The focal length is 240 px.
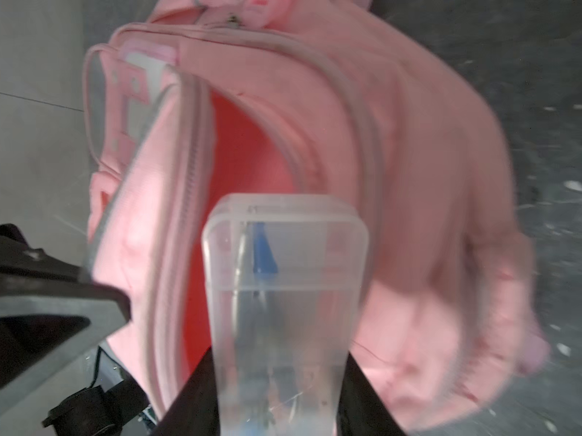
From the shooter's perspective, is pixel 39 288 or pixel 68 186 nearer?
pixel 39 288

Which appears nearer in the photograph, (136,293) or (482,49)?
(136,293)

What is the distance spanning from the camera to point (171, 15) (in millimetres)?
236

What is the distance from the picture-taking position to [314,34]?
0.601 feet

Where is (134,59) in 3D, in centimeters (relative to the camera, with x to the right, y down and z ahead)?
(-13.3, -12.6, 20.0)

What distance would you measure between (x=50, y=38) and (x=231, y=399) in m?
0.74

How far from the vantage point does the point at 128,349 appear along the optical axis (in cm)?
11.4

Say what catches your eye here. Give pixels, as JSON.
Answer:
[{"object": "clear plastic case", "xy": [283, 278]}]

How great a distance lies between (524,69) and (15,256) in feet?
1.04

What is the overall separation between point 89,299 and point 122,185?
0.05 m

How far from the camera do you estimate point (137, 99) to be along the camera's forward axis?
0.21 m

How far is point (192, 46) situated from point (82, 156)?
1.841 ft

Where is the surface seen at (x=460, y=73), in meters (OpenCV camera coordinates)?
(0.127, -0.102, 0.191)

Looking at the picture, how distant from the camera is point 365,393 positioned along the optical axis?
0.07 m

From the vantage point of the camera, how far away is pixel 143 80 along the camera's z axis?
0.20m

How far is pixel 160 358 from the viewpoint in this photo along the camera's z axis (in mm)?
103

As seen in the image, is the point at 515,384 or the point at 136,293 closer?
the point at 136,293

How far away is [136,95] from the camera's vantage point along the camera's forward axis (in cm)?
20.6
